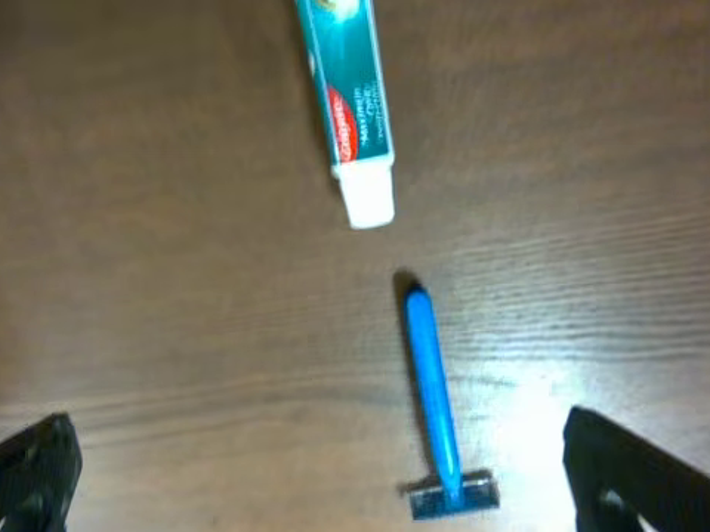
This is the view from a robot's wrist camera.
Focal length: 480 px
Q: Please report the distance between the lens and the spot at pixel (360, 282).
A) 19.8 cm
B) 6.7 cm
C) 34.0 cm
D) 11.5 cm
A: A
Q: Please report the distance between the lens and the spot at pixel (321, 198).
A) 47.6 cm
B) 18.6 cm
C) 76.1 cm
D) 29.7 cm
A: B
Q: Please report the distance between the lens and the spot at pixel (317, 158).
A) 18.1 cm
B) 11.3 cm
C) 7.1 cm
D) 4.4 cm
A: A
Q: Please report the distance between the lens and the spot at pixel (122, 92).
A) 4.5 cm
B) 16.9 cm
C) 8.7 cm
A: B
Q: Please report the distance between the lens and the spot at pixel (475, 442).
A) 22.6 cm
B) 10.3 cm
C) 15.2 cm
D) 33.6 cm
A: A
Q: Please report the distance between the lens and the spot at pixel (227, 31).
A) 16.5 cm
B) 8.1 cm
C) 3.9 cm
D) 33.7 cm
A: A
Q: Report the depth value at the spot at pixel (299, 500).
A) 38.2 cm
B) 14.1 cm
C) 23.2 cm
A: C
